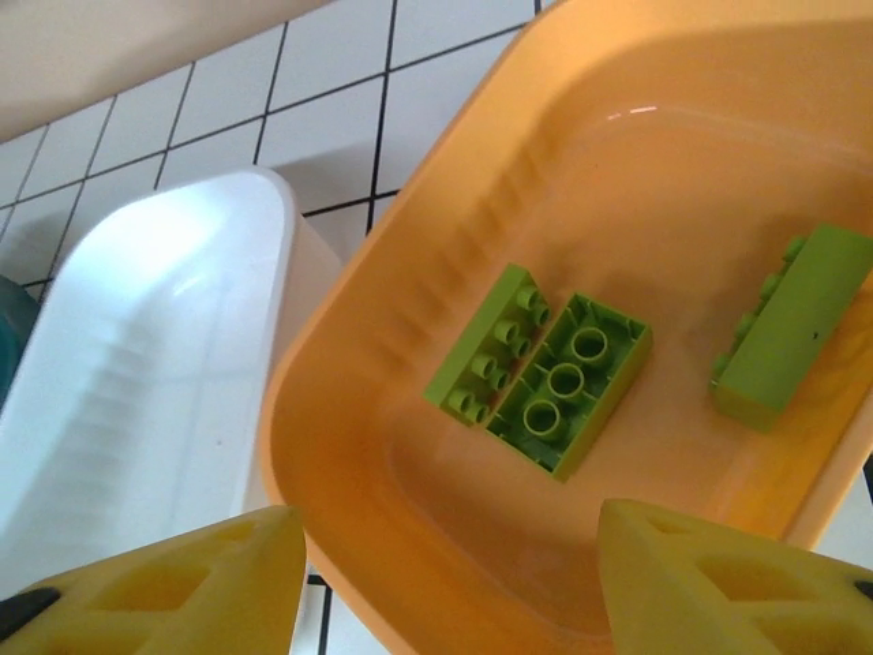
**The orange tub at (644, 153) stays put; if you carried the white tub at (128, 422) there, would you move it right or left across the image?**
right

**In this photo, is the gripper on the left or the right side of the lime green studded brick at (553, 412)?**
left

**In terms of distance from the camera, is the lime green lego at (780, 337) closer or farther than the orange tub at (644, 153)?**
closer

**If someone dragged the lime green lego at (780, 337) to the white tub at (128, 422), would that drag bring the object closer to the camera or farther from it?**
farther

**For the lime green studded brick at (553, 412) to reach the location of the lime green lego at (780, 337), what distances along the camera's left/right, up/down and forward/back are needed? Report lengths in cm.**
right 6.3 centimeters, then up 2.8 centimeters, then back 3.4 centimeters

**Assuming the orange tub at (644, 153) stays put, should the lime green lego at (780, 337) be carried down or up in the picture to reach it?**
up

